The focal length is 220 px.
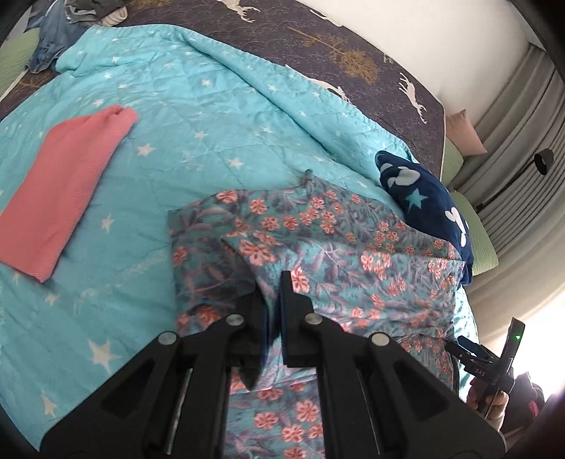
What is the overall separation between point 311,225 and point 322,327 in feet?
0.566

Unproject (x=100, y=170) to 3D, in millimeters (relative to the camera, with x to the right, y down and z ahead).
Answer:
(-206, -64, 193)

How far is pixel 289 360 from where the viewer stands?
65 mm

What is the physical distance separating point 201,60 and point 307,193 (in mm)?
522

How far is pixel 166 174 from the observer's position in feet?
0.715

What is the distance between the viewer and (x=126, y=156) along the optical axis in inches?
8.81

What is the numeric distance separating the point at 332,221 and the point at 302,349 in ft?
0.697

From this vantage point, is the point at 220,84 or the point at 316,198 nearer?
the point at 316,198

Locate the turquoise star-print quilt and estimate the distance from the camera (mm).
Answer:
(184, 116), 305 mm

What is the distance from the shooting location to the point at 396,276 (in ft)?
0.658

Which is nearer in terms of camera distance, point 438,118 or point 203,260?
point 203,260

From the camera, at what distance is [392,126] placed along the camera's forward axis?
29.96 inches

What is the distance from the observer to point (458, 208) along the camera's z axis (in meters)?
0.923

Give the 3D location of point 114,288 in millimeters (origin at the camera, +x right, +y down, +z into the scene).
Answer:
(-123, 51, 131)

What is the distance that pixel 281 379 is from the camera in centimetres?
11.1

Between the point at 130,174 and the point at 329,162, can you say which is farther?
the point at 329,162

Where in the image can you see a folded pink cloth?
[60,197]

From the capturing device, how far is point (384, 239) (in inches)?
11.72

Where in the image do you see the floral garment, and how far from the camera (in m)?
[317, 247], 0.169 m

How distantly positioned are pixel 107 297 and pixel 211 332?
0.118 meters
